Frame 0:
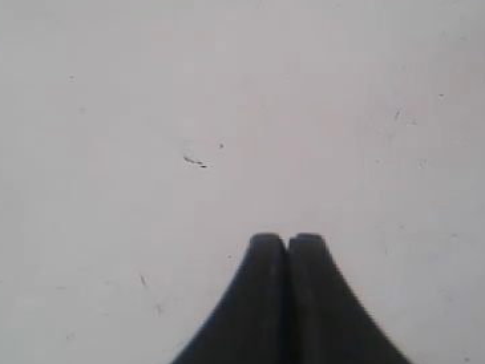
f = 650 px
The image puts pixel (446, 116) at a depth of 32 cm.
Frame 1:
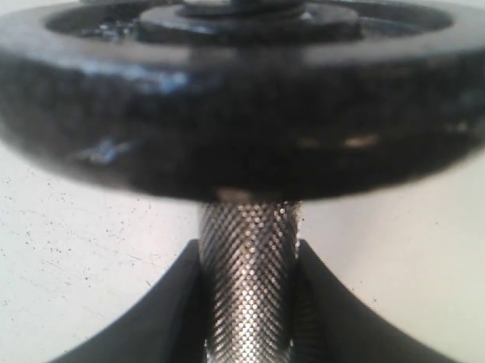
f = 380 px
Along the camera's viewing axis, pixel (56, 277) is 19 cm out.
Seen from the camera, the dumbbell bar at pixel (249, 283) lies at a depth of 8 cm.
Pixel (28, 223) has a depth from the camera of 18 cm.
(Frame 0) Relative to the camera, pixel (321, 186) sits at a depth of 30 cm.
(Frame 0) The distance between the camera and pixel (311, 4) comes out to 40 cm.
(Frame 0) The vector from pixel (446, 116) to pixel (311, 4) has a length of 13 cm.
